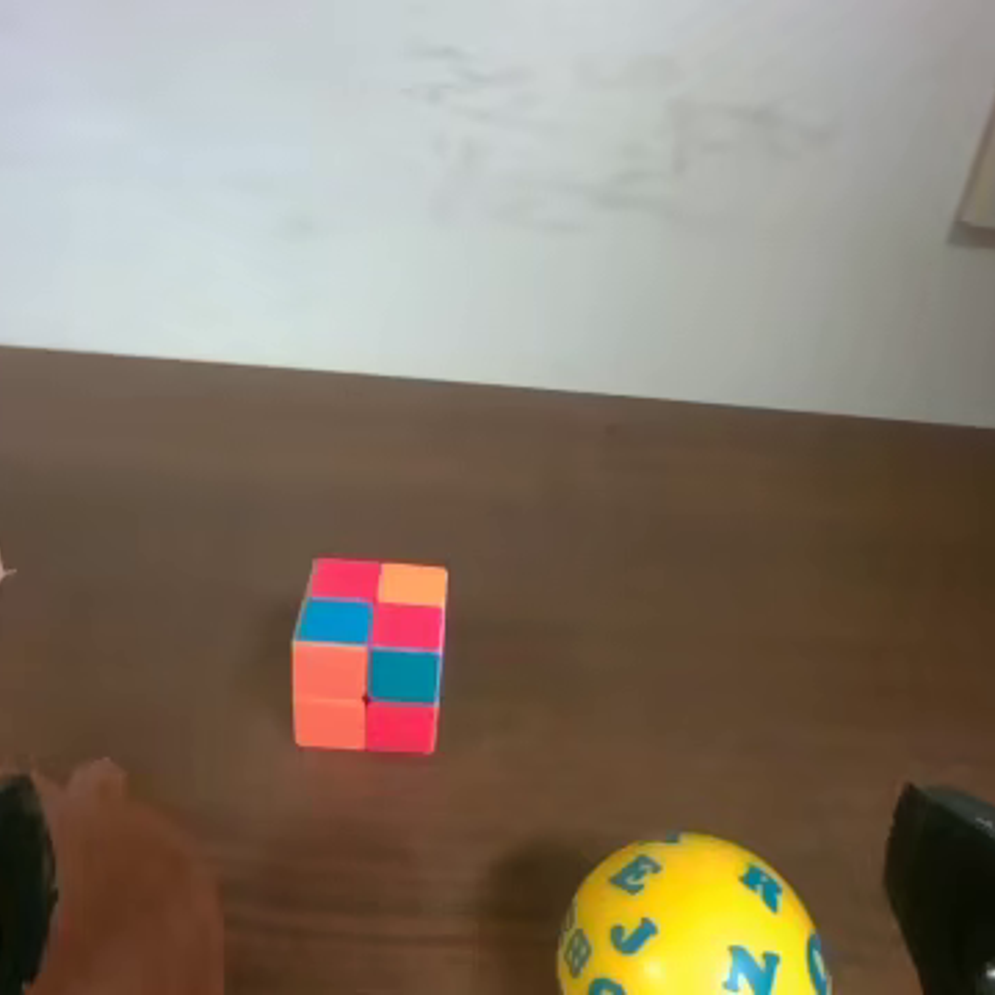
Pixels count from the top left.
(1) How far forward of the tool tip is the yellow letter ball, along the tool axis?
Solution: about 0.075 m
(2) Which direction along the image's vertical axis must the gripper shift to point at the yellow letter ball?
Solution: down
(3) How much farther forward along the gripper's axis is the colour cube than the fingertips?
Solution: about 0.187 m
